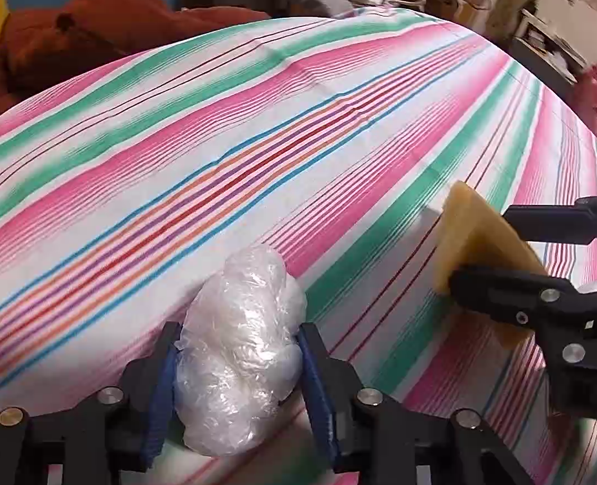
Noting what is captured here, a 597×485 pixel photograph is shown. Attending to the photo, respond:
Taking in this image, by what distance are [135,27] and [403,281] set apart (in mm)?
265

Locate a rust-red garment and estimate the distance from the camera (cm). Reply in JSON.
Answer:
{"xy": [53, 37], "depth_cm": 20.9}

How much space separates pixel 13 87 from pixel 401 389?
0.54m

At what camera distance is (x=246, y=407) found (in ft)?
0.31

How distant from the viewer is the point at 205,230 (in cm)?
14.9

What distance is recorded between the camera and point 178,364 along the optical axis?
0.10m

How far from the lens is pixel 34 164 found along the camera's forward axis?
147 mm

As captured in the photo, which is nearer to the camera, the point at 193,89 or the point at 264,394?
the point at 264,394

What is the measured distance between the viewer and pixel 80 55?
21.1 cm

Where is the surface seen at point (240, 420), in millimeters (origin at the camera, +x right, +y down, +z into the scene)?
(-16, 55, 93)

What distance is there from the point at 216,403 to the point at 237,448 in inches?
0.67

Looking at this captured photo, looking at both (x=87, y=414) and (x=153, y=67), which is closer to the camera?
(x=87, y=414)

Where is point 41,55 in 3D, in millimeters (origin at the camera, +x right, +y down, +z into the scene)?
(-242, -189, 226)

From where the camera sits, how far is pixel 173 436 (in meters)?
0.10

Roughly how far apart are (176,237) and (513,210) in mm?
178

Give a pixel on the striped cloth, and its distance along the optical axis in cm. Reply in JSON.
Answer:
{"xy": [136, 164], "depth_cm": 16.1}

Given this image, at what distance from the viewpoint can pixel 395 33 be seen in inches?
12.80

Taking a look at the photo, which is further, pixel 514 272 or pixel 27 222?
pixel 27 222

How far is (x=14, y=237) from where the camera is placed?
125 mm
